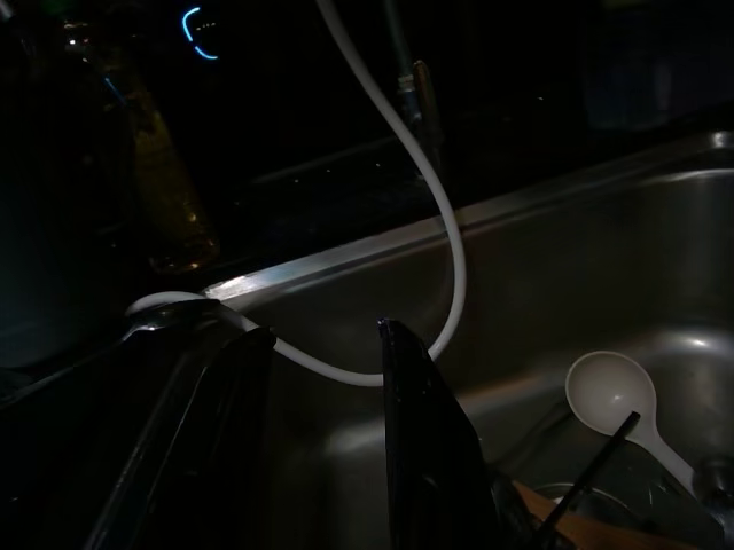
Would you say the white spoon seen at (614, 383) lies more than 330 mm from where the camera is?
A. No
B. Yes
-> B. Yes
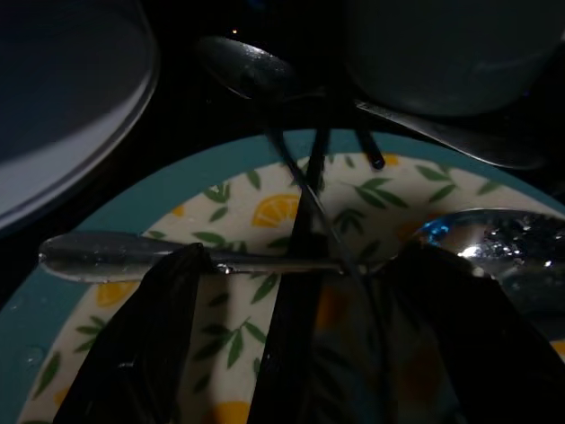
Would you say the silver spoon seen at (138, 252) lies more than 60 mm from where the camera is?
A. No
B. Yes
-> B. Yes
